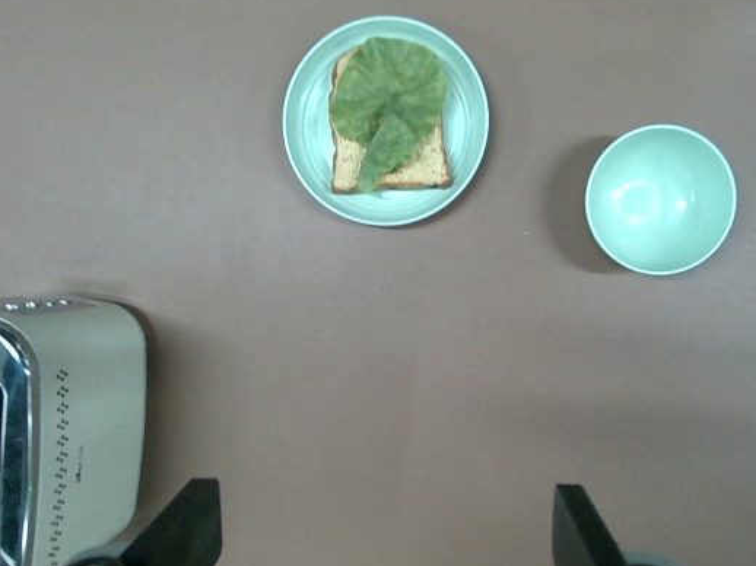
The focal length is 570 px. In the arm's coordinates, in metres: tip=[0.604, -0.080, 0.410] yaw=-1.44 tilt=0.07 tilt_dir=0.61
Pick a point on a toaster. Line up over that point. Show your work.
Toaster: at (47, 368)
Spot straight below the gripper: (428, 352)
Offset right in the picture ≈ -0.287 m
Offset up in the picture ≈ 0.012 m (measured parallel to the ground, though from here the point appears below the landing spot)
Picture right, in the arm's axes = (cos(yaw), sin(yaw)) = (cos(-1.44), sin(-1.44)) = (0.130, -0.991)
Picture up, in the arm's axes = (-sin(yaw), cos(yaw)) = (0.991, 0.130)
Move = offset right * picture right + offset up * picture up = -0.287 * (0.130, -0.991) + 0.012 * (0.991, 0.130) = (-0.025, 0.286) m
Goal = tip + move = (0.604, -0.080) + (-0.025, 0.286) = (0.579, 0.206) m
Length of the move = sqrt((-0.025)^2 + 0.286^2) = 0.287 m
Lined up before moving (within 0.02 m)? 0.287 >= 0.02, so no
